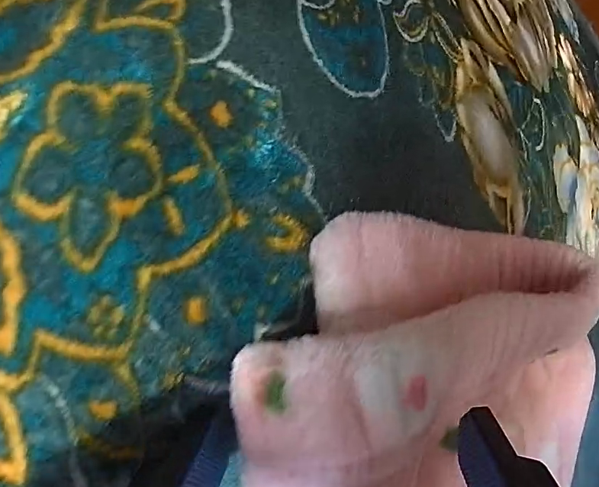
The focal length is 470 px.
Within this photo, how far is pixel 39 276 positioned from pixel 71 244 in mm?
10

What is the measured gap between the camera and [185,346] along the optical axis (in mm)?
112

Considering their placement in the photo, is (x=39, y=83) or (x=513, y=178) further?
(x=513, y=178)

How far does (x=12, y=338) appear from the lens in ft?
0.274

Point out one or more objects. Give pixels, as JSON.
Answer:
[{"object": "garment", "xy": [409, 363]}]

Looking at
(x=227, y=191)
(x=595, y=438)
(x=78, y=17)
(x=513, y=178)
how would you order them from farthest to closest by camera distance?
1. (x=595, y=438)
2. (x=513, y=178)
3. (x=227, y=191)
4. (x=78, y=17)

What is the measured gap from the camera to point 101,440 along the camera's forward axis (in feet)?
0.305

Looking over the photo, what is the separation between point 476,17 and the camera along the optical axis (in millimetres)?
269

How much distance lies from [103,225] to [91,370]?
3.3cm

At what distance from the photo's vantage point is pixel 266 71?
0.471 ft

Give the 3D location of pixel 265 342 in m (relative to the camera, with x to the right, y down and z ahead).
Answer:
(-0.010, 0.028, 0.130)

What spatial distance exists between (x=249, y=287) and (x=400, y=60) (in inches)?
5.30

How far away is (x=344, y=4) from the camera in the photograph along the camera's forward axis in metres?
0.176

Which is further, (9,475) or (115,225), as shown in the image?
(115,225)

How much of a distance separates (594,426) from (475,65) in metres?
0.354

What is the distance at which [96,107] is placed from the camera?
0.339ft

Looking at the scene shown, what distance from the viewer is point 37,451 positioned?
0.082 m

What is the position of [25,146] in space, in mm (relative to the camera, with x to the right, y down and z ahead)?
(-61, -23, 90)
